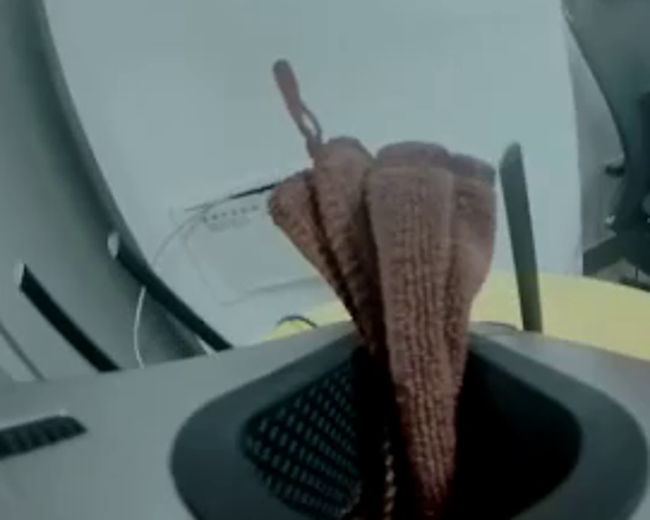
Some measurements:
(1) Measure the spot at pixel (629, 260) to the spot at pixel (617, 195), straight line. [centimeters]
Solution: 15.3cm
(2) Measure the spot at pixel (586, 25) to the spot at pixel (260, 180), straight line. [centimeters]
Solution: 68.7cm
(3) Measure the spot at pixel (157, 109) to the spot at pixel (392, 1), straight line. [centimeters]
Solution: 42.1cm
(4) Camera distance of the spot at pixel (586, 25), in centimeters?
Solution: 46.1cm
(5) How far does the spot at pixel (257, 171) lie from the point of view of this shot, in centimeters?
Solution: 60.9cm
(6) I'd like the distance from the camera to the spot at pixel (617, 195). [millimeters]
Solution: 619mm
